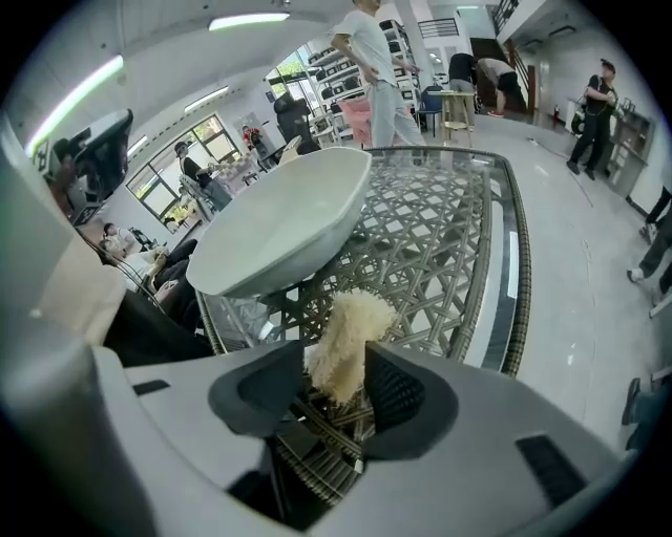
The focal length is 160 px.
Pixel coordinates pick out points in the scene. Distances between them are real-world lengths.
[request] Measure how far point column 458, row 169 and point column 400, row 183 are from each other. A rough figure will do.
[reply] Around 13 centimetres, point to point.
[request] Point column 400, row 183 vs point column 446, row 190: is the first one nearer the camera? Write 1 for yes and 0 for no.
[reply] 0
[request] Point column 218, row 208 or point column 449, row 194: which one is farther away from the camera?
[reply] Point column 218, row 208 is the more distant one.
[request] distance camera point column 453, row 190
A rough figure will do.
[reply] It's roughly 22 centimetres from the lens.
[request] Compared with point column 436, row 135, is point column 458, row 169 farther from the camera? Write 1 for yes and 0 for no.
[reply] 0
